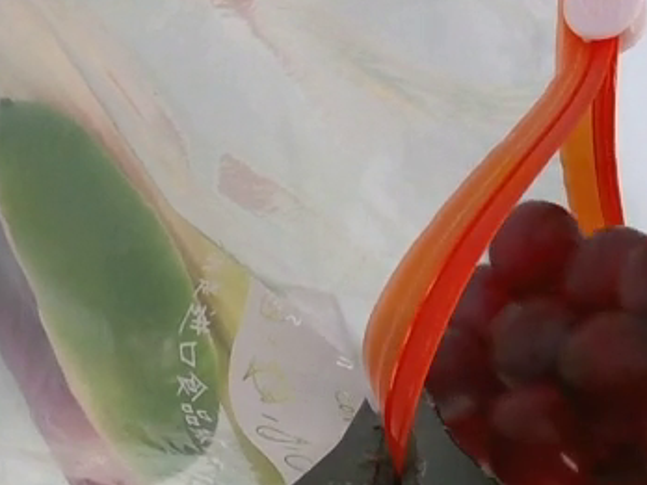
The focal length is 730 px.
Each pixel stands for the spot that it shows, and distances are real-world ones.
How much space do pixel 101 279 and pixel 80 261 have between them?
11mm

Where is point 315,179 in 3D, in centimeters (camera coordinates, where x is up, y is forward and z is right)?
(3.6, 42.0, -0.4)

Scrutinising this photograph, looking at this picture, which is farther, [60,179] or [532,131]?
[60,179]

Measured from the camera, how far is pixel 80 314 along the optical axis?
0.329 meters

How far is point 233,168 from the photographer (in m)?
0.396

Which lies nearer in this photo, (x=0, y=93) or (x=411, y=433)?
(x=411, y=433)

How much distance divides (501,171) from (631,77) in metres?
0.505

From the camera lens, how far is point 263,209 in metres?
0.401

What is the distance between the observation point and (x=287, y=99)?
417mm

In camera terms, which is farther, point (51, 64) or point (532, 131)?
point (51, 64)

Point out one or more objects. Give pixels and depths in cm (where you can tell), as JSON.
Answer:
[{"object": "scallion", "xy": [105, 288], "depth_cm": 33.0}, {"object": "zip-top bag", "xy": [309, 104], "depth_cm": 42.5}, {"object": "red-orange zipper", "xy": [502, 203]}]

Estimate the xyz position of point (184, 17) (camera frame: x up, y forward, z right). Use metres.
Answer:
(0.111, 0.382, -0.068)

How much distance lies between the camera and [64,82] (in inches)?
13.31

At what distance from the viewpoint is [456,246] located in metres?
0.126

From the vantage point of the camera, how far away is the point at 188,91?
385mm

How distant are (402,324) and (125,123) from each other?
0.261m

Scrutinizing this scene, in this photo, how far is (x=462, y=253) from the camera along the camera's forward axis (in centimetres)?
12.5
